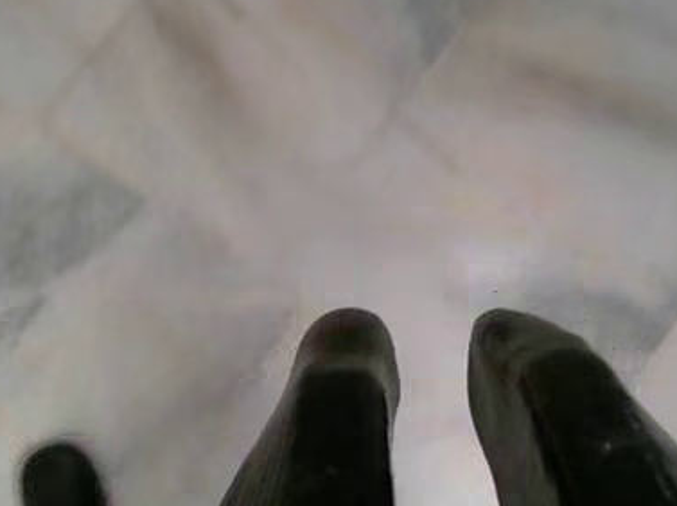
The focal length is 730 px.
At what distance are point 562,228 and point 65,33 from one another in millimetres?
513

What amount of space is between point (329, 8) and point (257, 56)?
0.084 meters

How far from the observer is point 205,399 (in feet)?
2.123

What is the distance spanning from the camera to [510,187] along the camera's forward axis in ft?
2.181

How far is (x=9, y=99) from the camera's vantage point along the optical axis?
71.3cm

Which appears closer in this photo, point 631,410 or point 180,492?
point 631,410

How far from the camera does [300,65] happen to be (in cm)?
69.8

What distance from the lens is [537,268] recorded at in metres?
0.651

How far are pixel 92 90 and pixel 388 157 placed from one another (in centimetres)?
29.2

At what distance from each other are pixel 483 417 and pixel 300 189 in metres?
0.589

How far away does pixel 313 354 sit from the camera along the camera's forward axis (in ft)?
0.271

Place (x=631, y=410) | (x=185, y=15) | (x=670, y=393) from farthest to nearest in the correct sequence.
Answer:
1. (x=185, y=15)
2. (x=670, y=393)
3. (x=631, y=410)

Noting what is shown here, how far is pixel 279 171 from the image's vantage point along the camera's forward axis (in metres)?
0.680

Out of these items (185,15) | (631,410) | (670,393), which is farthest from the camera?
(185,15)

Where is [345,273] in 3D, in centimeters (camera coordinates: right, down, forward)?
(0.7, 2.0, 66.0)

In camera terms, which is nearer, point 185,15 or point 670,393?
point 670,393

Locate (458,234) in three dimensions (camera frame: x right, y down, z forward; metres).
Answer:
(0.110, -0.016, 0.660)

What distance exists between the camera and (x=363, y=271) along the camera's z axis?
25.96 inches

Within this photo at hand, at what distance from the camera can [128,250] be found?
67.5 cm

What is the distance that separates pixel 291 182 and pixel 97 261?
0.635 feet

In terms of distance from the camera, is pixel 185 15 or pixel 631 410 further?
pixel 185 15

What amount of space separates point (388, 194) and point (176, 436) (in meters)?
0.290

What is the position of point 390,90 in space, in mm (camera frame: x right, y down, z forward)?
(49, -151, 688)
